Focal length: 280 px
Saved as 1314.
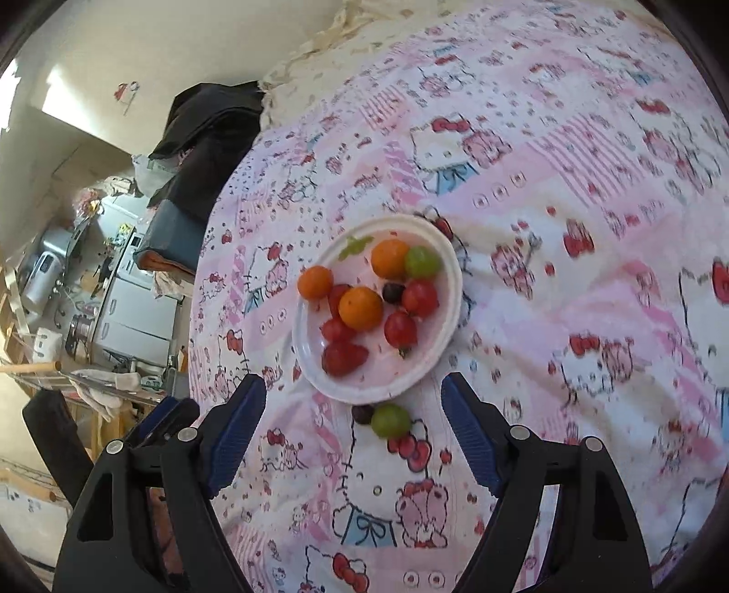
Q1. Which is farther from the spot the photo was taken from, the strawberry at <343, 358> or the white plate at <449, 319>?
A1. the strawberry

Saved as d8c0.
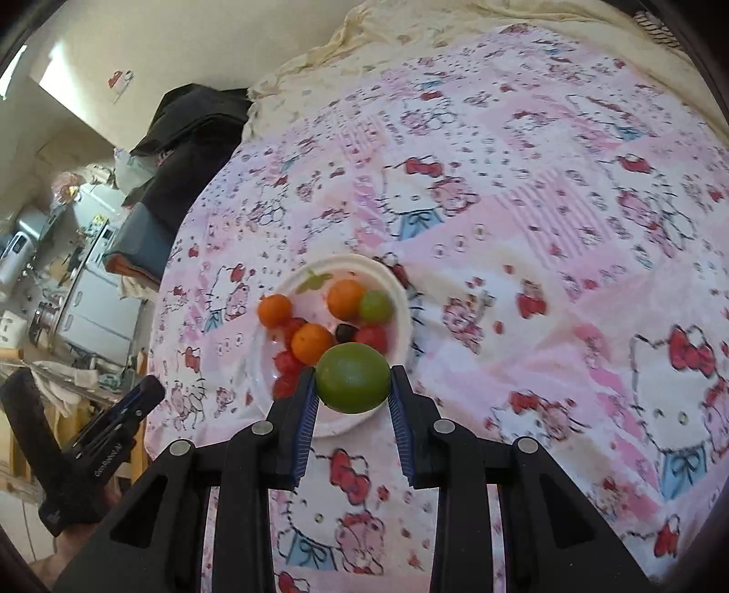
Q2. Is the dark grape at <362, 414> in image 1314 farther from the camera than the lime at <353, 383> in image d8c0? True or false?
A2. true

